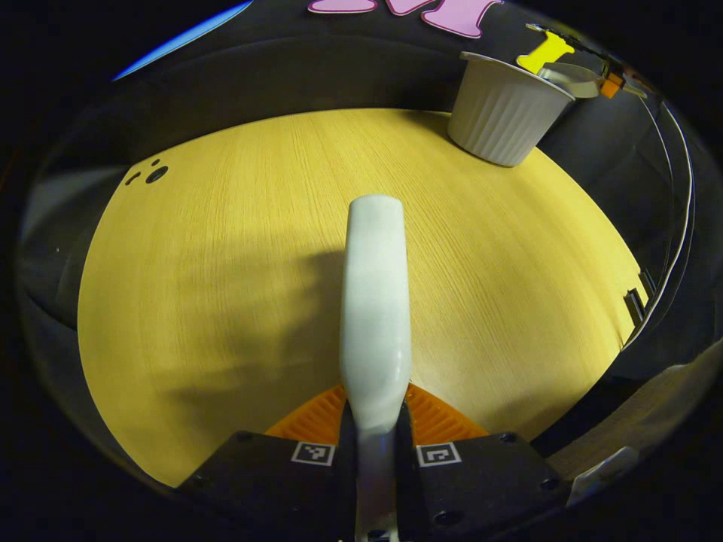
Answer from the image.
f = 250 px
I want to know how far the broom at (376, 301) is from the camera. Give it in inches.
4.6
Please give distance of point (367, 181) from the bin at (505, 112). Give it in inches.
11.2
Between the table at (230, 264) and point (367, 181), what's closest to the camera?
table at (230, 264)
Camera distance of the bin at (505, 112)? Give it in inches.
10.2
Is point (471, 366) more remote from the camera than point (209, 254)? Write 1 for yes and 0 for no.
0
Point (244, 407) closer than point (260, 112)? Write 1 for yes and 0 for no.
1
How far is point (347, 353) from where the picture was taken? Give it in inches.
4.2
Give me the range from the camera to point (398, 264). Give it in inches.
5.0
